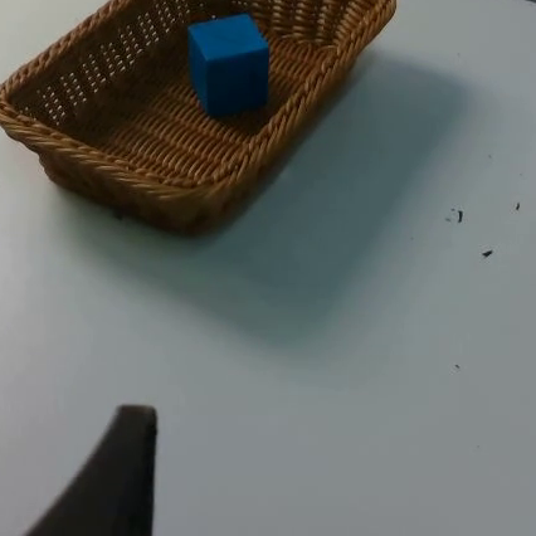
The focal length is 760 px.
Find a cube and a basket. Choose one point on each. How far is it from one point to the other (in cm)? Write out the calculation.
Cube: at (228, 62), depth ≈ 55.2 cm
Basket: at (115, 166), depth ≈ 47.3 cm
Offset in the image plane ≈ 11.2 cm
Depth offset = 55.2 - 47.3 = 7.9 cm
Straight-line distance = √(offset in the image plane² + depth offset²) = √(11.2² + 7.9²) = 13.7 cm
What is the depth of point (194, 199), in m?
0.456
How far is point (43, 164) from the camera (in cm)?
54.5
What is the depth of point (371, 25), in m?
0.567
